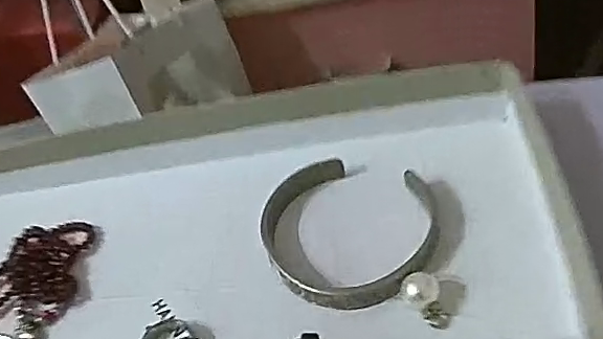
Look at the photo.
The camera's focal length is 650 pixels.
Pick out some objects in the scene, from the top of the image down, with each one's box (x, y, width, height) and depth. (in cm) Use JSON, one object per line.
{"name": "silver bangle", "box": [260, 159, 180, 151], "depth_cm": 21.7}
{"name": "pearl earring", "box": [400, 271, 51, 58], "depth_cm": 20.9}

